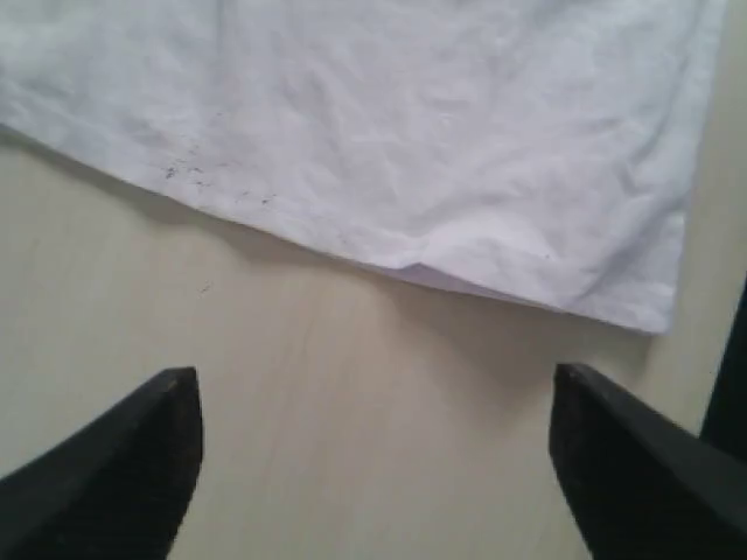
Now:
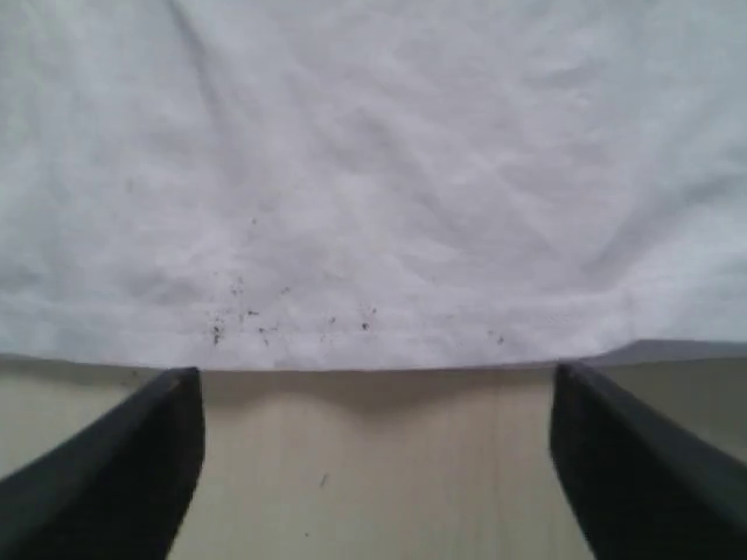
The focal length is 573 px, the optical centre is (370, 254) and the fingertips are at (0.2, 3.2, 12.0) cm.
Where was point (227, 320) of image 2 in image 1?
[179, 166]
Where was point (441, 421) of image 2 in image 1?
[293, 280]
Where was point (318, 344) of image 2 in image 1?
[232, 204]
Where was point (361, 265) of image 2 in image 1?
[276, 167]
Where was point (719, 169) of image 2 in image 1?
[506, 189]
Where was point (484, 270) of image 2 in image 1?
[351, 198]
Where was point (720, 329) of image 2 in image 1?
[463, 271]
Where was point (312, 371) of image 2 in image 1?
[222, 219]
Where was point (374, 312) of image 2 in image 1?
[273, 195]
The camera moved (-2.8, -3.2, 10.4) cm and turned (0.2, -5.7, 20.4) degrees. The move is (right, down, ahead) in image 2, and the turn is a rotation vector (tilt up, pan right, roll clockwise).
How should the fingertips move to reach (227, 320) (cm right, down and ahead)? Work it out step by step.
Same point in image 1: (179, 166)
Lens distortion: small
Without the rotation = (179, 166) rotated by (-0.2, 5.7, -20.4) degrees = (222, 231)
Disparity in y = 231 - 320 = -89 px
Pixels from centre = 231 - 254 = -23 px
Depth = (focal length * move down - pixels from centre * move ahead) / disparity = (573 * (-3.2) - (-23) * 10.4) / (-89) = (-1833.6 - (-239.2)) / (-89) = -1594.4 / (-89) = 17.9 cm
Right of the camera = (x - centre x) * depth / focal length = (227 - 370) * 17.9 / 573 = -4.5 cm
Down from the camera = (y - centre y) * depth / focal length = (320 - 254) * 17.9 / 573 = 2.1 cm
From the fingertips = (right, down, depth) - fingertips = (-4.5, 2.1, 17.9) - (0.2, 3.2, 12.0) = (-4.7, -1.1, 5.9) cm
Between the fingers? no
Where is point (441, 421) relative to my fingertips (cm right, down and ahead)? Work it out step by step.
Same point in image 1: (293, 280)
Lens distortion: small
Without the rotation = (293, 280) rotated by (-0.2, 5.7, -20.4) degrees = (363, 297)
Disparity in y = 297 - 421 = -124 px
Pixels from centre = 297 - 254 = 43 px
Depth = (focal length * move down - pixels from centre * move ahead) / disparity = (573 * (-3.2) - 43 * 10.4) / (-124) = (-1833.6 - 447.2) / (-124) = -2280.8 / (-124) = 18.4 cm
Right of the camera = (x - centre x) * depth / focal length = (441 - 370) * 18.4 / 573 = 2.3 cm
Down from the camera = (y - centre y) * depth / focal length = (421 - 254) * 18.4 / 573 = 5.4 cm
From the fingertips = (right, down, depth) - fingertips = (2.3, 5.4, 18.4) - (0.2, 3.2, 12.0) = (2.1, 2.2, 6.4) cm
Between the fingers? no
